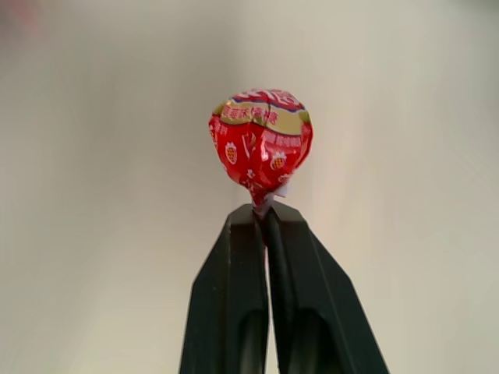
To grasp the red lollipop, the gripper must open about 0.028 m.
